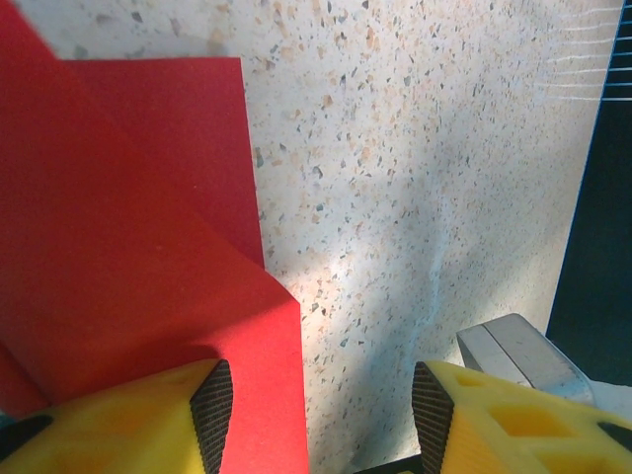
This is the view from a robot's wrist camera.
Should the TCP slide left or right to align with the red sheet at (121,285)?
left

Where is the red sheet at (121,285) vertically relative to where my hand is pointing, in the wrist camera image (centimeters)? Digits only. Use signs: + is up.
+3.2

